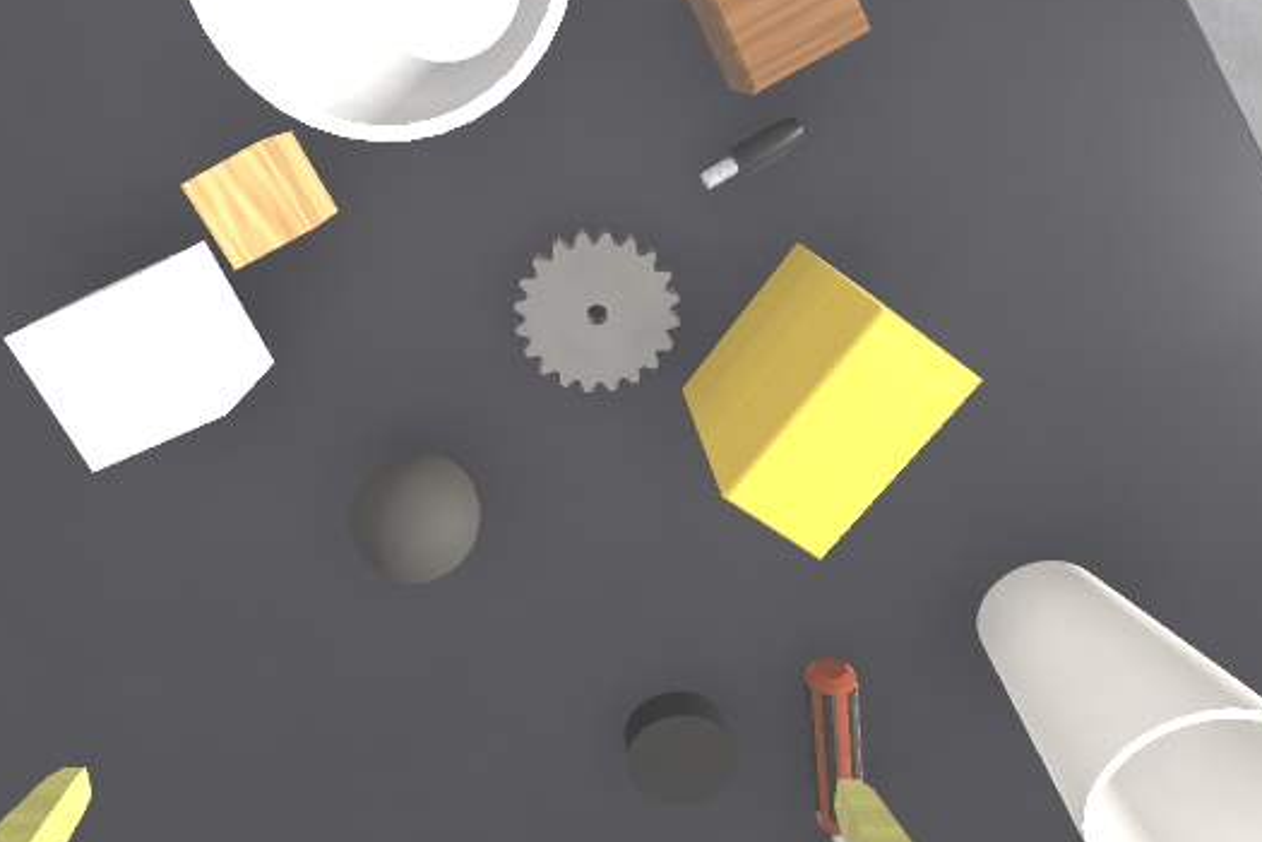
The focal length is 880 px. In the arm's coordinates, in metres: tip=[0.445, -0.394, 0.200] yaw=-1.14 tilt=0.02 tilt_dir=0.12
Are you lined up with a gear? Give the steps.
Gear: pixel (585, 287)
Where the gripper would land: (526, 287)
Offset right in the image ≈ 0.020 m
Offset up in the image ≈ 0.002 m
Image right, in the arm's axes = (cos(yaw), sin(yaw)) = (cos(-1.14), sin(-1.14)) = (0.418, -0.909)
Image up, in the arm's axes = (-sin(yaw), cos(yaw)) = (0.909, 0.418)
Move = offset right · image right + offset up · image up = 0.020 · (0.418, -0.909) + 0.002 · (0.909, 0.418) = (0.010, -0.017) m
Goal = tip + move = (0.445, -0.394) + (0.010, -0.017) = (0.455, -0.411) m
Distance to move = √(0.010² + (-0.017)²) = 0.01972 m
Lined up (within 0.02 m)? 0.01972 < 0.02, so yes
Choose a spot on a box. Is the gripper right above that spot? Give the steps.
Box: pixel (818, 400)
Where the gripper would land: (526, 287)
Offset right in the image ≈ 0.074 m
Offset up in the image ≈ -0.009 m
Image right, in the arm's axes = (cos(yaw), sin(yaw)) = (cos(-1.14), sin(-1.14)) = (0.418, -0.909)
Image up, in the arm's axes = (-sin(yaw), cos(yaw)) = (0.909, 0.418)
Move = offset right · image right + offset up · image up = 0.074 · (0.418, -0.909) + (-0.009) · (0.909, 0.418) = (0.023, -0.071) m
Goal = tip + move = (0.445, -0.394) + (0.023, -0.071) = (0.468, -0.465) m
Distance to move = √(0.023² + (-0.071)²) = 0.075 m
Lined up (within 0.02 m)? 0.075 ≥ 0.02, so no
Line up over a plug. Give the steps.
Plug: pixel (755, 150)
Where the gripper would land: (526, 287)
Offset right in the image ≈ 0.070 m
Offset up in the image ≈ 0.044 m
Image right, in the arm's axes = (cos(yaw), sin(yaw)) = (cos(-1.14), sin(-1.14)) = (0.418, -0.909)
Image up, in the arm's axes = (-sin(yaw), cos(yaw)) = (0.909, 0.418)
Move = offset right · image right + offset up · image up = 0.070 · (0.418, -0.909) + 0.044 · (0.909, 0.418) = (0.069, -0.045) m
Goal = tip + move = (0.445, -0.394) + (0.069, -0.045) = (0.514, -0.439) m
Distance to move = √(0.069² + (-0.045)²) = 0.082 m
Lined up already (within 0.02 m)? 0.082 ≥ 0.02, so no
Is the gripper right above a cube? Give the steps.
Cube: pixel (260, 198)
Where the gripper would land: (526, 287)
Offset right in the image ≈ -0.074 m
Offset up in the image ≈ 0.033 m
Image right, in the arm's axes = (cos(yaw), sin(yaw)) = (cos(-1.14), sin(-1.14)) = (0.418, -0.909)
Image up, in the arm's axes = (-sin(yaw), cos(yaw)) = (0.909, 0.418)
Move = offset right · image right + offset up · image up = -0.074 · (0.418, -0.909) + 0.033 · (0.909, 0.418) = (-0.001, 0.081) m
Goal = tip + move = (0.445, -0.394) + (-0.001, 0.081) = (0.444, -0.313) m
Distance to move = √((-0.001)² + 0.081²) = 0.081 m
Lined up (within 0.02 m)? 0.081 ≥ 0.02, so no
